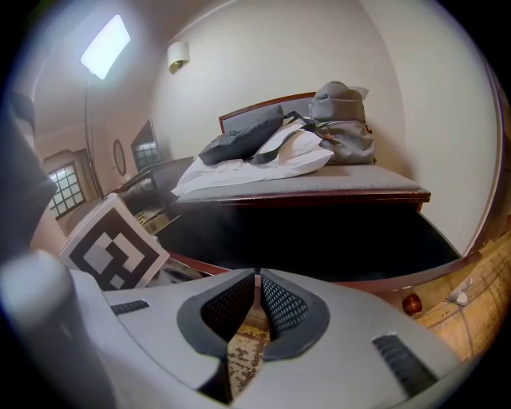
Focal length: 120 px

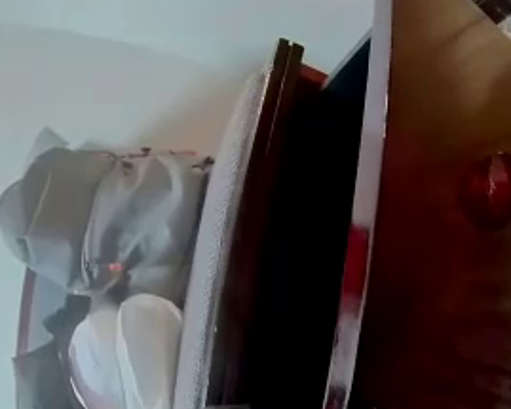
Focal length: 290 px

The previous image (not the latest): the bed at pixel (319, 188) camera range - 277 mm
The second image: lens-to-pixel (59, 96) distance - 820 mm
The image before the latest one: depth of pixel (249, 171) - 452 mm
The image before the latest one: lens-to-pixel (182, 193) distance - 579 mm
